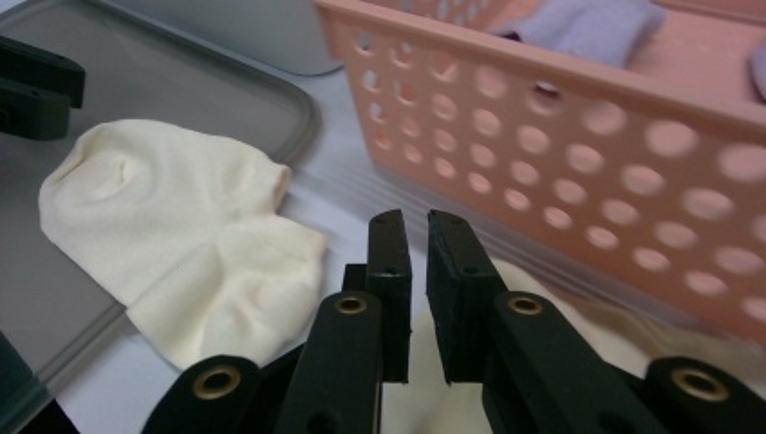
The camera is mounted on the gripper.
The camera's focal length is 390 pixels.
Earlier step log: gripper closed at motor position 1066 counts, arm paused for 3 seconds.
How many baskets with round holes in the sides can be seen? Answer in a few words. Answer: One basket
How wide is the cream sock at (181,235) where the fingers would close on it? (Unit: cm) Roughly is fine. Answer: 8
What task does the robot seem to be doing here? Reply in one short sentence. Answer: The robot seems to be sorting or tidying socks.
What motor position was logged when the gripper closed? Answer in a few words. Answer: 1066 counts
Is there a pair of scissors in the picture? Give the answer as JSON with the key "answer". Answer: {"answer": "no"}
